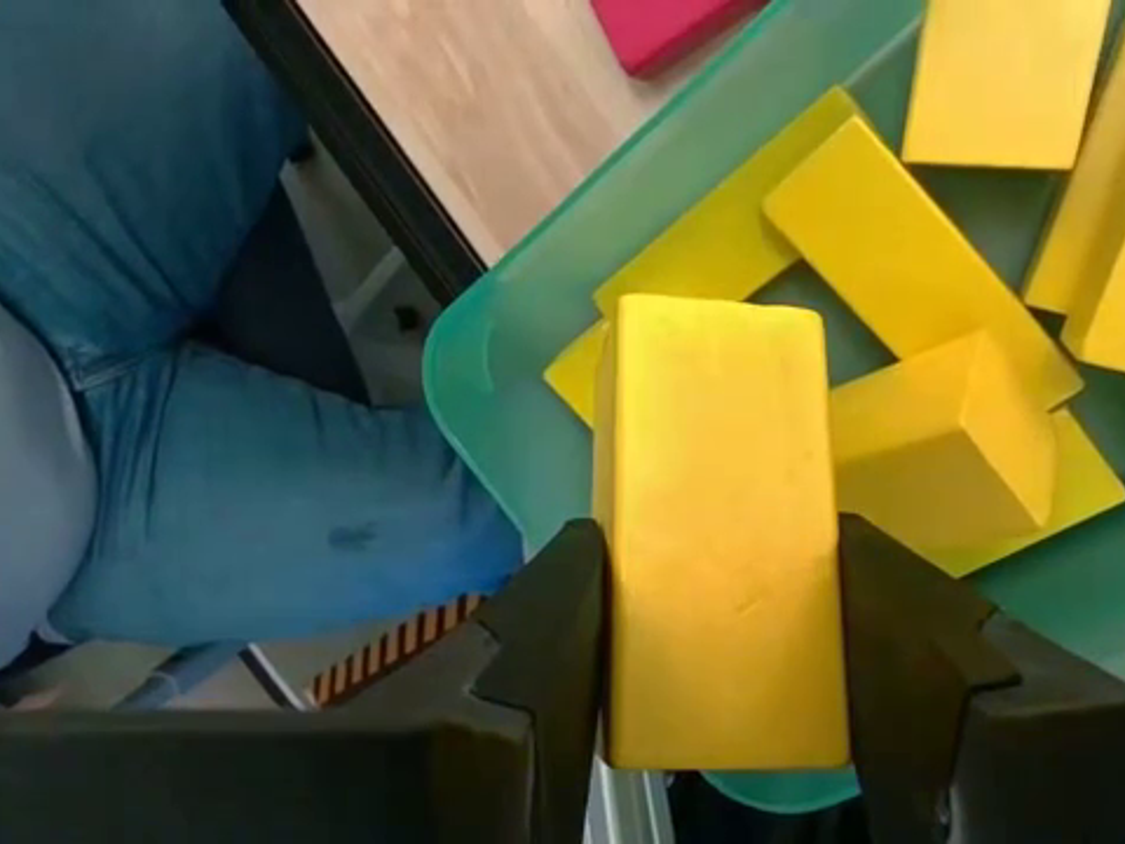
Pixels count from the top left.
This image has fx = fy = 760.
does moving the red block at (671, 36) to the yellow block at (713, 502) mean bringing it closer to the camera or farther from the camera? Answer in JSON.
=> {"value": "closer"}
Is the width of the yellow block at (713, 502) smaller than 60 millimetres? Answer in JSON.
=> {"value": true}
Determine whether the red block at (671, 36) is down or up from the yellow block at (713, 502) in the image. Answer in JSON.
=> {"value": "up"}
